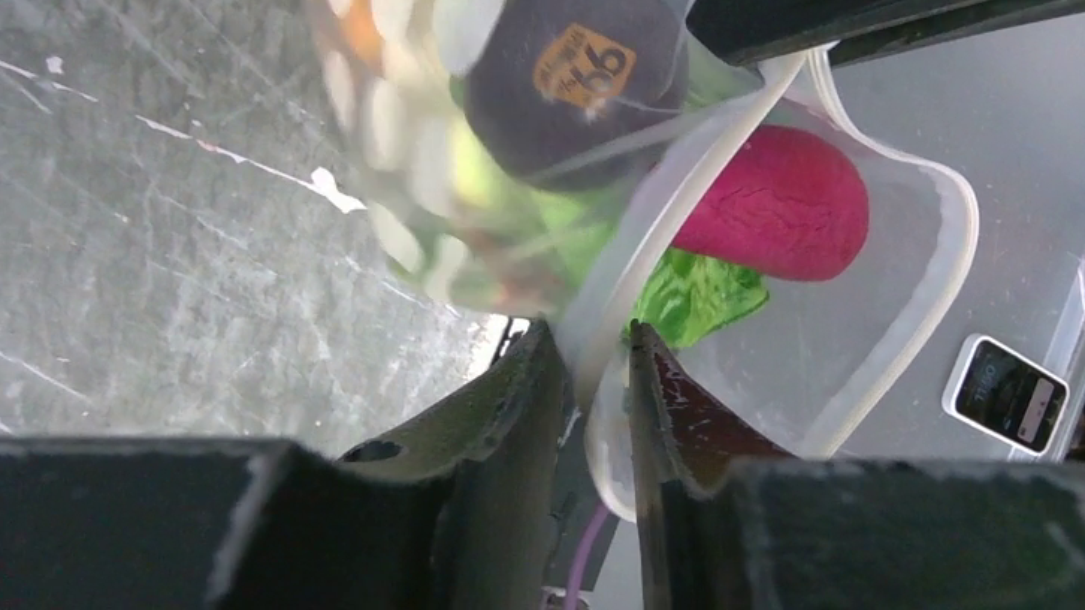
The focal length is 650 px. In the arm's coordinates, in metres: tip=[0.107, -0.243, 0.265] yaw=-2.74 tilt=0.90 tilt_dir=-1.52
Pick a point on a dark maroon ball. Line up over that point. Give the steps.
Dark maroon ball: pixel (579, 72)
Spot straight below the gripper: (445, 258)
Error right in the image ≈ -0.004 m
Error up in the image ≈ 0.059 m
Image right, in the arm's axes = (cos(yaw), sin(yaw)) = (cos(-2.74), sin(-2.74)) = (-0.920, -0.391)
Image up, in the arm's axes = (-sin(yaw), cos(yaw)) = (0.391, -0.920)
Move = error right × image right + error up × image up = -0.004 × (-0.920, -0.391) + 0.059 × (0.391, -0.920) = (0.027, -0.053) m
Target = tip + move = (0.107, -0.243) + (0.027, -0.053) = (0.134, -0.296) m
Distance to move = √(0.027² + (-0.053)²) = 0.059 m
Lined up to begin with (within 0.02 m)? 0.059 ≥ 0.02, so no
